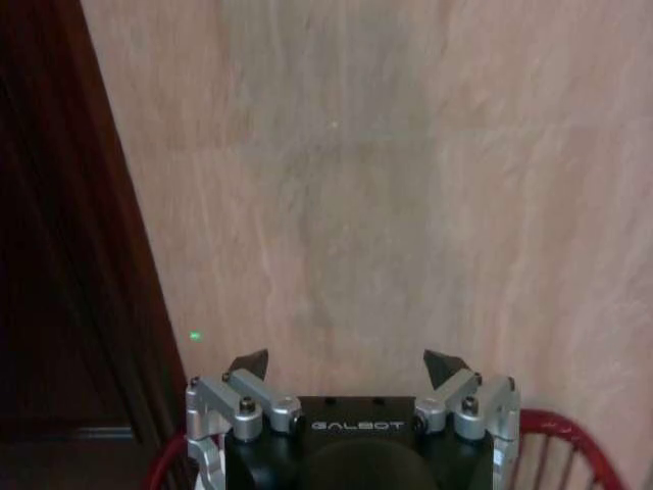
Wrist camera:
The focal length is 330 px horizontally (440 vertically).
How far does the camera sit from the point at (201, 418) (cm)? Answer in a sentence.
The camera sees the point at (201, 418) at a depth of 14.9 cm.
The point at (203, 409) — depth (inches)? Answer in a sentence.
From the viewpoint of this photo, the point at (203, 409) is 5.8 in away.
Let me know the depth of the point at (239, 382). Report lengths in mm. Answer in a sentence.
Measured from the camera, the point at (239, 382) is 148 mm away.
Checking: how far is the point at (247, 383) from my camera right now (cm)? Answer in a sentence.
The point at (247, 383) lies at roughly 14.6 cm from the camera.
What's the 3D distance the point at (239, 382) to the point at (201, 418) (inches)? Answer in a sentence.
The distance of the point at (239, 382) from the point at (201, 418) is about 0.8 in.
